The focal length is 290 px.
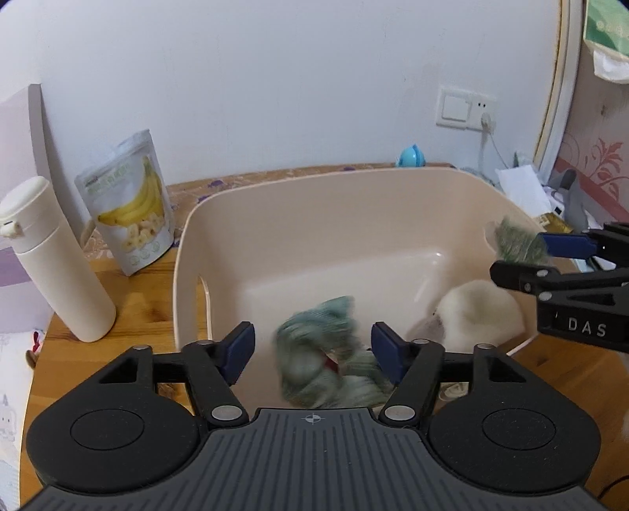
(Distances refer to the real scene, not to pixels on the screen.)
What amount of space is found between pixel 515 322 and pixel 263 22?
531 millimetres

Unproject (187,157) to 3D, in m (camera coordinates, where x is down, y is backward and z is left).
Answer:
(-0.184, -0.484, 0.231)

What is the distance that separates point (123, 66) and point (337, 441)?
56.2cm

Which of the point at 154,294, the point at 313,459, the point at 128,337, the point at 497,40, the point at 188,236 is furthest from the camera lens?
the point at 497,40

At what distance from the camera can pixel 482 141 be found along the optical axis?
0.59 m

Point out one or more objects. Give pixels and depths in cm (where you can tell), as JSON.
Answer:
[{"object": "beige tub", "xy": [354, 220], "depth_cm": 30.2}, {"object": "green scrunchie", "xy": [320, 354]}]

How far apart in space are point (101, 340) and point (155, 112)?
1.251ft

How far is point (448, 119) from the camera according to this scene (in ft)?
1.75

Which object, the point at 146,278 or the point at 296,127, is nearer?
the point at 146,278

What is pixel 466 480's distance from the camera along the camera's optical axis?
37mm

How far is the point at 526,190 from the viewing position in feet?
1.10

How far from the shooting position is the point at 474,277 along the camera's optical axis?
30.3 cm

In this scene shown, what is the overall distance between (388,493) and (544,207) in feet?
1.49

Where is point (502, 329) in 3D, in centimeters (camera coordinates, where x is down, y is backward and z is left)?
(6.3, -21.1, -16.4)

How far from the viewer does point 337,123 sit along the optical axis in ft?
1.66

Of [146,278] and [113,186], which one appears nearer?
[113,186]

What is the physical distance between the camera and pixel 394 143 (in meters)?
0.56

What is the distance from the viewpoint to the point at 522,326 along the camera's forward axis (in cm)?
21.7
